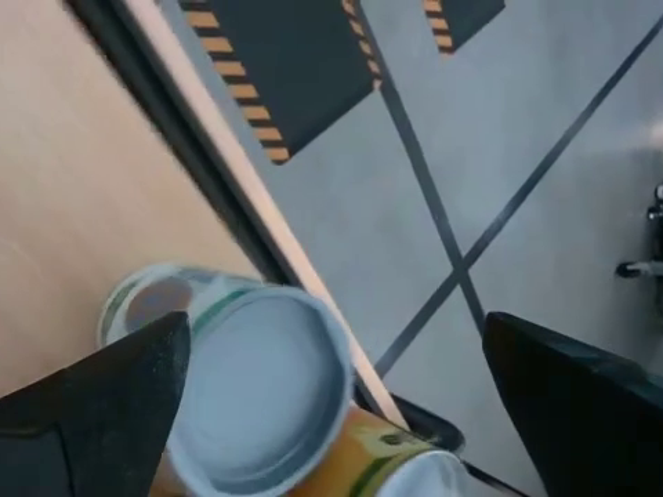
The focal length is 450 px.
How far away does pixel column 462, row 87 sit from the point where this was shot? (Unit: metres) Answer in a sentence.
Along the camera's viewing axis, pixel column 462, row 87 is 1.700m out.
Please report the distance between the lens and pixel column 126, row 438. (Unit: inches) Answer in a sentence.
The distance between the lens and pixel column 126, row 438 is 2.9in.
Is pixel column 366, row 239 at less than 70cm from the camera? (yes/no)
no
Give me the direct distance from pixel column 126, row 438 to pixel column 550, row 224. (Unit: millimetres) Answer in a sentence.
Pixel column 550, row 224 lies at a distance from pixel column 126, row 438 of about 2433mm.
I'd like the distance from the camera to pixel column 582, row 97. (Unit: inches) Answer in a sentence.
Pixel column 582, row 97 sits 91.8in from the camera.
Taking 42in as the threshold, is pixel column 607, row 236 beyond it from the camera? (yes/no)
yes
